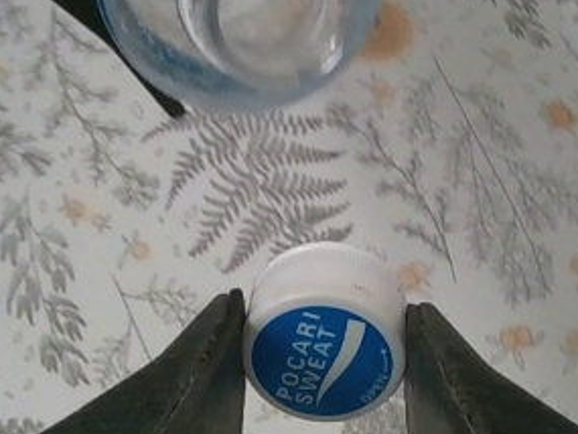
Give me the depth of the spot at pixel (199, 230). 0.427 m
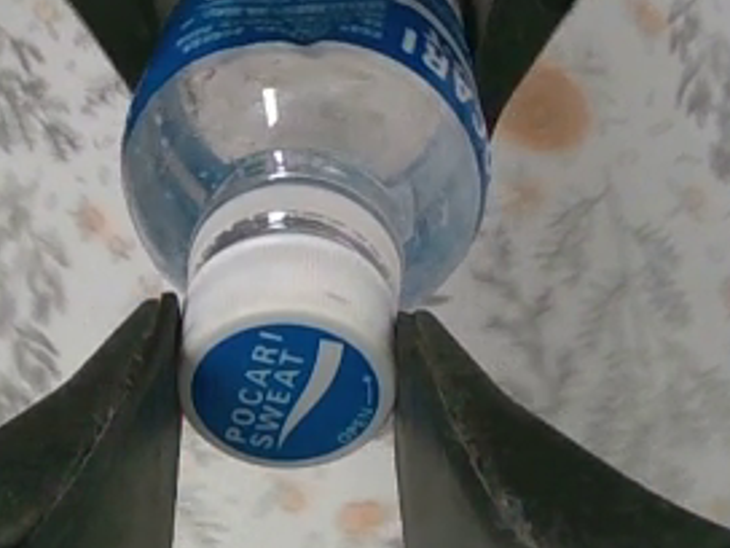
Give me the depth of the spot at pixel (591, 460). 0.094 m
